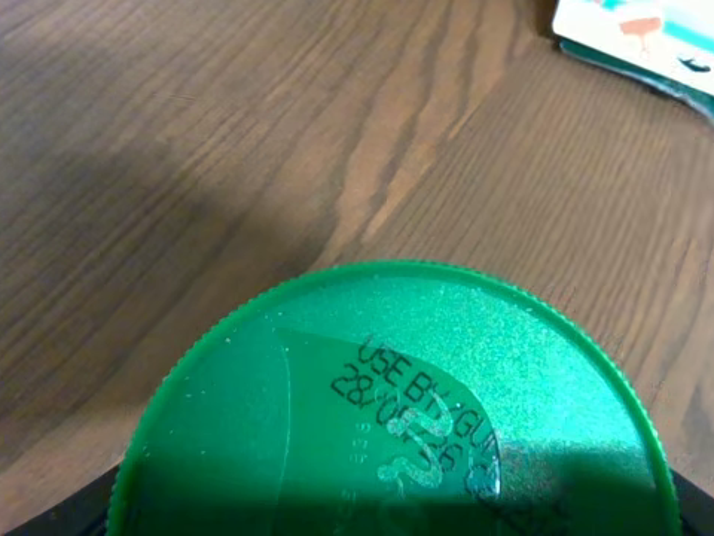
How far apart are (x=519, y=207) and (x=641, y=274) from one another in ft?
0.22

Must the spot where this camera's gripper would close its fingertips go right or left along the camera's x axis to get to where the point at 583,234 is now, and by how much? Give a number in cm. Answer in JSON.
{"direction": "right", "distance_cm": 10.2}

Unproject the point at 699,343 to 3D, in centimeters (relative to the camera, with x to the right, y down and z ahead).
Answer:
(15.7, 3.4, 20.9)

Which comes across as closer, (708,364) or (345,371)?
(345,371)

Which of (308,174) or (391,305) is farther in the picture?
(308,174)

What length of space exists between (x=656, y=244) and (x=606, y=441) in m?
0.21

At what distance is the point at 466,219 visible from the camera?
217mm

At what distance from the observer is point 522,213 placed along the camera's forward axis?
0.729 ft

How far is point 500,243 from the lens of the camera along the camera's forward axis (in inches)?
8.47

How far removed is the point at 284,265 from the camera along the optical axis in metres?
0.20

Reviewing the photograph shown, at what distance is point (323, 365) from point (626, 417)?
0.127 ft

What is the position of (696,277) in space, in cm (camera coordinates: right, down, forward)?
(16.4, 0.5, 22.1)

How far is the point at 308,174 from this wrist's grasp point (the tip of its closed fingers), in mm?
145

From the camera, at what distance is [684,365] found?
0.20 m

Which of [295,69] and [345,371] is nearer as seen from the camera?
[345,371]

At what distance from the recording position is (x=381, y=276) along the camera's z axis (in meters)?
0.06

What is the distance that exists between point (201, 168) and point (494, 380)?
0.600 feet

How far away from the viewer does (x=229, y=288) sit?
195mm

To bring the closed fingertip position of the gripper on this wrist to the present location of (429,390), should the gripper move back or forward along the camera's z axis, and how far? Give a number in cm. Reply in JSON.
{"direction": "back", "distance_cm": 3.5}

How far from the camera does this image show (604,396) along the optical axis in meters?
0.06

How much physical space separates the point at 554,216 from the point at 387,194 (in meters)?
0.08

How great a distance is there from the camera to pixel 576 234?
222 millimetres

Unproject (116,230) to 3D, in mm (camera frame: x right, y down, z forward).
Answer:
(-95, -15, 199)

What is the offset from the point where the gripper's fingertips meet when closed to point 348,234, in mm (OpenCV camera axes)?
(-9, -48, 113)
